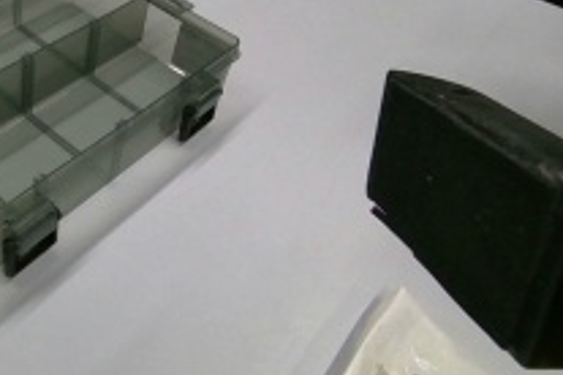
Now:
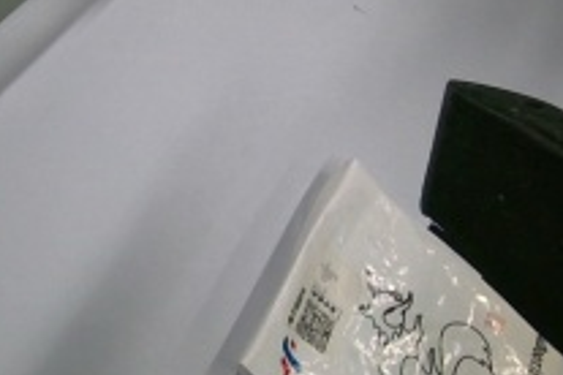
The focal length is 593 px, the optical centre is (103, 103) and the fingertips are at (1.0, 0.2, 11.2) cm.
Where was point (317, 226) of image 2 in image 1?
[371, 334]
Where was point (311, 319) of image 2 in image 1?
out of view
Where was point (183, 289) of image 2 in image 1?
[267, 370]
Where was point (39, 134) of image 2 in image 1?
[159, 246]
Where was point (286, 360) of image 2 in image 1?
out of view
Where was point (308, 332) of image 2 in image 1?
out of view
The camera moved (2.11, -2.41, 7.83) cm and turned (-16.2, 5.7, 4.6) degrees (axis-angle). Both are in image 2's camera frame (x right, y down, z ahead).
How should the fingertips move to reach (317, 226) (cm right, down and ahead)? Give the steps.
Match in image 1: (371, 334)
Lens distortion: small
With the camera's turn undone = (371, 334) rotated by (16.2, -5.7, -4.6) degrees = (299, 133)
Shift in y = 133 - 226 = -93 px
Pixels from centre = 133 - 103 = 30 px
Depth = (focal length * move down - pixels from centre * move ahead) / shift = (593 * (-2.41) - 30 * 7.83) / (-93) = (-1429.13 - 234.9) / (-93) = -1664.03 / (-93) = 17.9 cm
Right of the camera = (x - centre x) * depth / focal length = (317 - 103) * 17.9 / 593 = 6.5 cm
Down from the camera = (y - centre y) * depth / focal length = (226 - 103) * 17.9 / 593 = 3.7 cm
From the fingertips = (right, down, depth) - fingertips = (6.5, 3.7, 17.9) - (1.0, 0.2, 11.2) = (5.5, 3.5, 6.7) cm
Between the fingers? no
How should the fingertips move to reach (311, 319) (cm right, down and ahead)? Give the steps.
Match in image 1: out of view, so can't triangulate
Estimated depth ~ 17.1 cm
Right of the camera = (x - centre x) * depth / focal length = (311 - 103) * 17.1 / 593 = 6.0 cm
Down from the camera = (y - centre y) * depth / focal length = (319 - 103) * 17.1 / 593 = 6.2 cm
From the fingertips = (right, down, depth) - fingertips = (6.0, 6.2, 17.1) - (1.0, 0.2, 11.2) = (5.0, 6.0, 5.9) cm
Between the fingers? no
